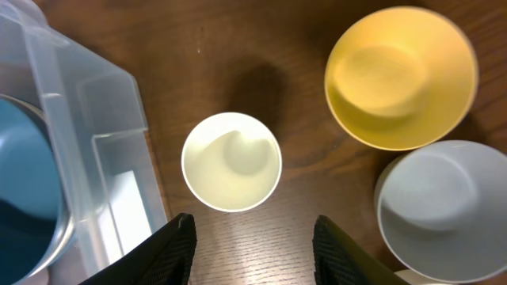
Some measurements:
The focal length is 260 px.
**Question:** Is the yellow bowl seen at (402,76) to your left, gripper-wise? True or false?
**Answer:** false

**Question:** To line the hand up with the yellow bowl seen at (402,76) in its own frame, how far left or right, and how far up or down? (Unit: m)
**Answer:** Move the gripper 0.148 m right and 0.025 m up.

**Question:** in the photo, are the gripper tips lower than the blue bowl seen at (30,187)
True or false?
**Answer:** True.

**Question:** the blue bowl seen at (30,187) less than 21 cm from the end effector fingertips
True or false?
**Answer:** false

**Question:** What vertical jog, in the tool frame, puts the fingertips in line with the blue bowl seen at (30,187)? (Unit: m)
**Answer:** The up/down move of the end effector in its own frame that lines it up with the blue bowl seen at (30,187) is 0.089 m down.

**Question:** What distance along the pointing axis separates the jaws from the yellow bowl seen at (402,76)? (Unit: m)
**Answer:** 0.186 m along the approach axis.

